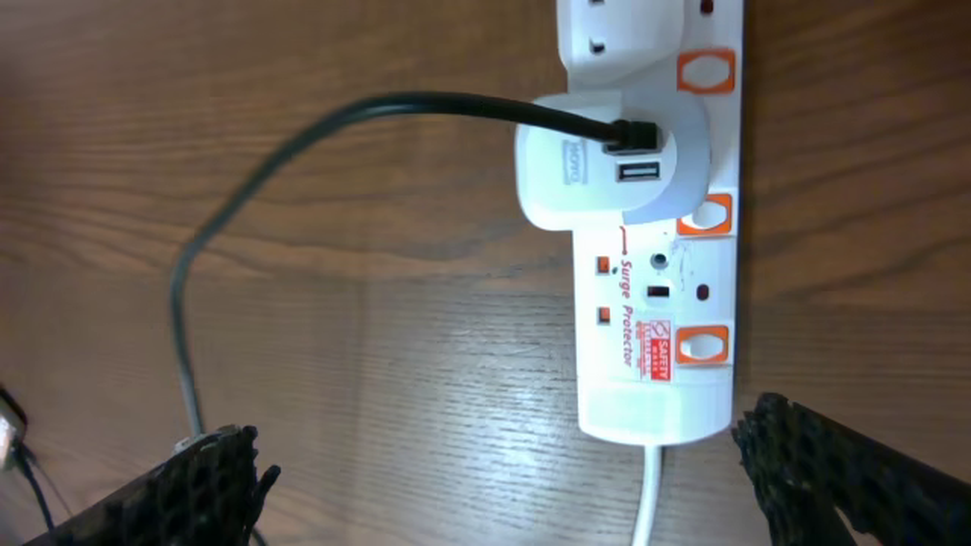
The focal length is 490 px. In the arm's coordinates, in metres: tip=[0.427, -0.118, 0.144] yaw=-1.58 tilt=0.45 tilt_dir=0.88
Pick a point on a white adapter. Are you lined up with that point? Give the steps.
White adapter: at (645, 205)
Spot straight below the gripper: (587, 307)
Error right in the picture ≈ 0.024 m
Error up in the picture ≈ 0.046 m
Picture right, in the arm's axes = (cos(yaw), sin(yaw)) = (cos(-1.58), sin(-1.58)) = (-0.009, -1.000)
Picture up, in the arm's axes = (-sin(yaw), cos(yaw)) = (1.000, -0.009)
Move = error right × picture right + error up × picture up = 0.024 × (-0.009, -1.000) + 0.046 × (1.000, -0.009) = (0.046, -0.024) m
Goal = tip + move = (0.427, -0.118) + (0.046, -0.024) = (0.473, -0.142) m
Length of the move = √(0.046² + (-0.024)²) = 0.052 m
Lined up (within 0.02 m)? 0.052 ≥ 0.02, so no
